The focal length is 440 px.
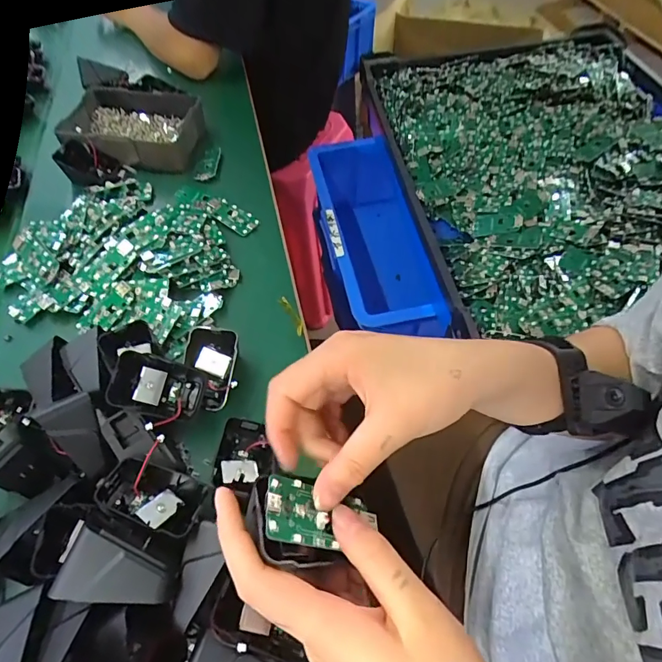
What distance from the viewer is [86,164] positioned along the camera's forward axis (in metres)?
0.535

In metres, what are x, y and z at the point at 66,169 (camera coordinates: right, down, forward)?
(-0.325, -0.198, 0.524)

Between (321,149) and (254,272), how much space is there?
407 millimetres

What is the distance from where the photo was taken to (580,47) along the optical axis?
0.792m

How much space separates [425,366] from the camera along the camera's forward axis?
0.236 meters

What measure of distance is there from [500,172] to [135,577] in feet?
2.329

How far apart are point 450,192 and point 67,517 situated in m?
0.619

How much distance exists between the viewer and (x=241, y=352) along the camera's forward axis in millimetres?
414

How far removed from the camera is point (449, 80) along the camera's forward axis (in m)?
0.769

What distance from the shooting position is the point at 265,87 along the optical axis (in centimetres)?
95.8

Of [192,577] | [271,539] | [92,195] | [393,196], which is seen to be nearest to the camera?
[271,539]

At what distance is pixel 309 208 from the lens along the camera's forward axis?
1.013 metres

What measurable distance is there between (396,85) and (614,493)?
70.1 centimetres

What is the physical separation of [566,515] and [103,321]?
42.6 centimetres

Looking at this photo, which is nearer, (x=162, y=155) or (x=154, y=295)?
(x=154, y=295)

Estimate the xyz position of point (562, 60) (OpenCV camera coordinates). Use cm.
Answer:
(39.7, -46.5, 75.8)

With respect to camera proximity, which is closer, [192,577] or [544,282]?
[192,577]

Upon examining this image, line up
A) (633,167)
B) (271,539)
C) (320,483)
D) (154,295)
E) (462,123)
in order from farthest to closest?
(462,123), (633,167), (154,295), (320,483), (271,539)

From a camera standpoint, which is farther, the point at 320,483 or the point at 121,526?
the point at 121,526

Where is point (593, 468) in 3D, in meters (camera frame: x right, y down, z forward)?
(0.202, 0.105, 0.347)

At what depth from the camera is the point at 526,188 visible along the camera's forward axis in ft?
2.052

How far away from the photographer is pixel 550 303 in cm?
50.1

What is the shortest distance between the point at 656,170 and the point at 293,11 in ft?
1.991
